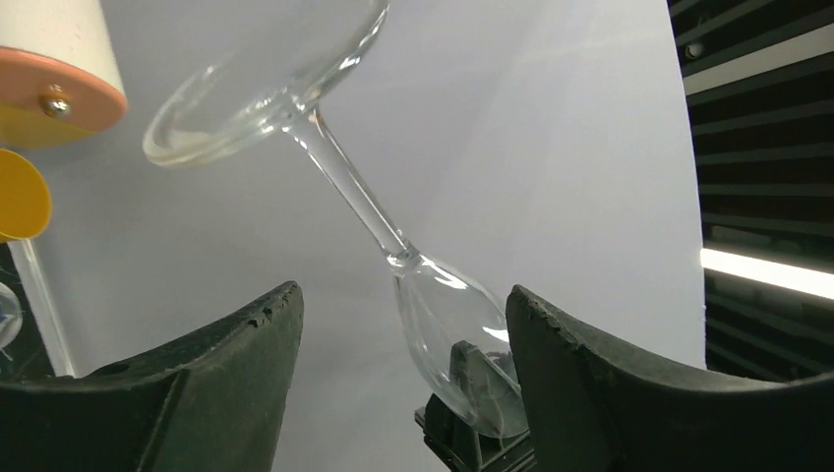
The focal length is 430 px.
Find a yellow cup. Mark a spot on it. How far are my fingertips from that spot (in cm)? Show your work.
Where the fingertips would meet: pixel (402, 290), depth ≈ 14.9 cm
Yellow cup: pixel (25, 192), depth ≈ 40.6 cm
Forward = object depth - fingertip depth = 40.6 - 14.9 = 25.7 cm
Right of the fingertips ≈ -37.0 cm
Down from the fingertips ≈ -6.4 cm
Straight-line distance = sqrt(forward^2 + right^2 + down^2) = sqrt(25.7^2 + (-37.0)^2 + (-6.4)^2) = 45.5 cm
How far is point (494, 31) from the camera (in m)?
0.60
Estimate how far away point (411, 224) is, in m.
0.63
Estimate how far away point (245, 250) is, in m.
0.63
